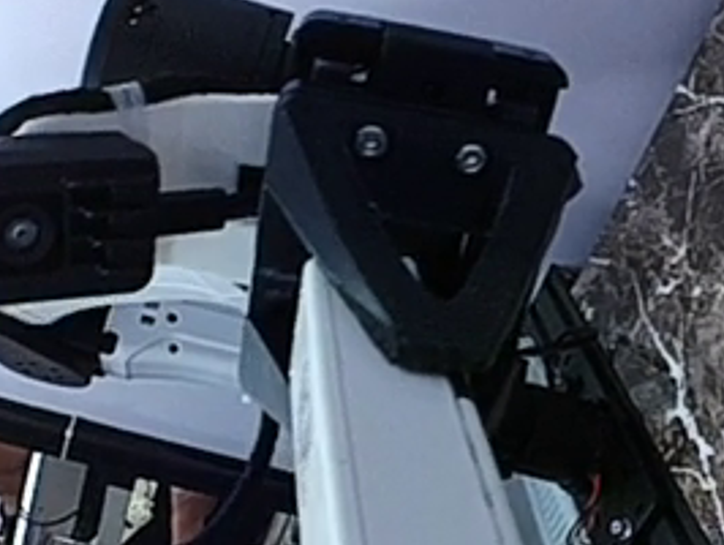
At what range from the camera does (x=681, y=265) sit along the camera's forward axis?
23.69 inches

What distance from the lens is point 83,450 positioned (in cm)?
82.7

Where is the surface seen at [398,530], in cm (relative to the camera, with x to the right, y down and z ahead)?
(0.4, 3.2, 11.4)

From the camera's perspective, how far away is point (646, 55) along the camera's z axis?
69.3 cm

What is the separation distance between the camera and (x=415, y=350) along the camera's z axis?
148 mm

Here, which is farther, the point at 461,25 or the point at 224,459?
the point at 224,459

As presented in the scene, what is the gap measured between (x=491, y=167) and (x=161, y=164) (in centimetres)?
7.9

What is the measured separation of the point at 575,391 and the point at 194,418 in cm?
35.0

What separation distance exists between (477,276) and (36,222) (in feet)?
0.334

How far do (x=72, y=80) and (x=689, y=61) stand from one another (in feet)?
1.563

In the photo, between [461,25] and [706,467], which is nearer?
[706,467]

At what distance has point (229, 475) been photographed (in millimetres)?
840

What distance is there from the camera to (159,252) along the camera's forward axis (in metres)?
0.227

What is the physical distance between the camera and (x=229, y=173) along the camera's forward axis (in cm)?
23.1

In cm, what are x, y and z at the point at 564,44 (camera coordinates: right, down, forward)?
(15.1, -17.7, 69.2)

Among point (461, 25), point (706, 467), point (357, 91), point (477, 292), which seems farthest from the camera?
point (461, 25)

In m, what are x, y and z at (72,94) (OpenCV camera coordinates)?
(-0.072, -0.046, 0.225)

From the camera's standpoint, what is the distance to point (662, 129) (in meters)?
0.689

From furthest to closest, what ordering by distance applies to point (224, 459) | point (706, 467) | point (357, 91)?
point (224, 459)
point (706, 467)
point (357, 91)

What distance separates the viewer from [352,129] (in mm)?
193

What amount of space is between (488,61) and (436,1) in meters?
0.486

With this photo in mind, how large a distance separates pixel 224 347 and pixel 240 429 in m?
0.300

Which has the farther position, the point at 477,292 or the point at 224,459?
the point at 224,459
